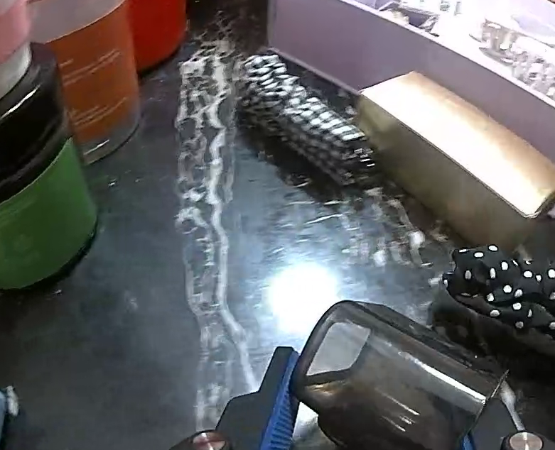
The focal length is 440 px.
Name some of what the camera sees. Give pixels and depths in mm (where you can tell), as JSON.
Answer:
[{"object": "smoky clear plastic cap", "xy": [400, 392]}, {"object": "black-and-white checked scrunchie", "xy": [300, 123], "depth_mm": 198}, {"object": "green jar", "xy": [9, 208], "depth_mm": 136}, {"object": "orange-labelled jar", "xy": [87, 37], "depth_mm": 171}]

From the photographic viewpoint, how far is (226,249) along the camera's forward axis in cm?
18.4

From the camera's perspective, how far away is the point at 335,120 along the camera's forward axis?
0.198 m

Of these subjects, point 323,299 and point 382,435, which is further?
point 323,299

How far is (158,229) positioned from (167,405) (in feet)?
0.259

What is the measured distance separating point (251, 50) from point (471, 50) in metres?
0.184

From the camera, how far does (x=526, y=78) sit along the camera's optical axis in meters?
0.280

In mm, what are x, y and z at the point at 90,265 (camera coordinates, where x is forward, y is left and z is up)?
(177, 82, -16)

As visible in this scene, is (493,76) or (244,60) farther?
(244,60)

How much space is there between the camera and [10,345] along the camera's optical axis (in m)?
0.150

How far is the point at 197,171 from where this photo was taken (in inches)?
8.43

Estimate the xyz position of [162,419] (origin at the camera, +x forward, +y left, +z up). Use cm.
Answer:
(13.6, 4.2, -6.5)

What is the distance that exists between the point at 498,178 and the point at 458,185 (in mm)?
19

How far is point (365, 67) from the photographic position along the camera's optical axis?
0.815 ft

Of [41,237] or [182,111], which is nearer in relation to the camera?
[41,237]

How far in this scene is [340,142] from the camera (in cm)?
19.1

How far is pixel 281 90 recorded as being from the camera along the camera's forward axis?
0.208 m

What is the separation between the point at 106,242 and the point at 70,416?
77 millimetres
